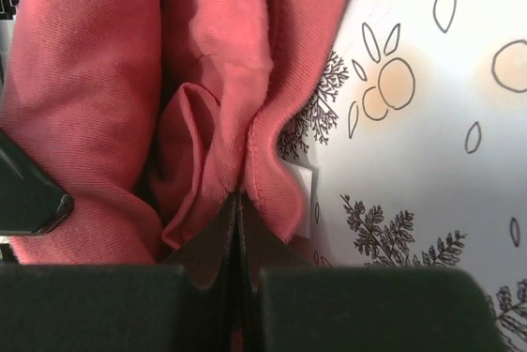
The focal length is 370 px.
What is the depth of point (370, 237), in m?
0.097
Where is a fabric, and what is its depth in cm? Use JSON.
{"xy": [171, 45], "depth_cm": 13.0}
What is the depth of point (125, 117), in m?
0.112
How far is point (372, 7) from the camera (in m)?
0.084
